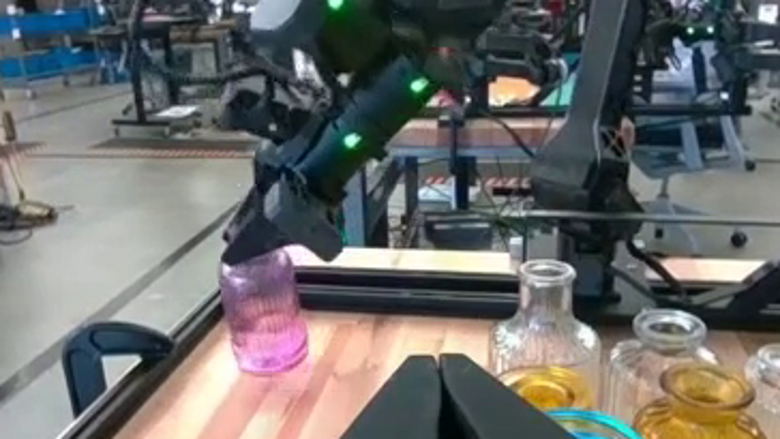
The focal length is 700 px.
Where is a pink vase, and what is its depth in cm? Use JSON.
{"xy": [258, 283], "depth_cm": 55.5}
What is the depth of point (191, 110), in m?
5.819
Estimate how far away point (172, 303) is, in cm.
292.1
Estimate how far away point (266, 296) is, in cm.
56.3
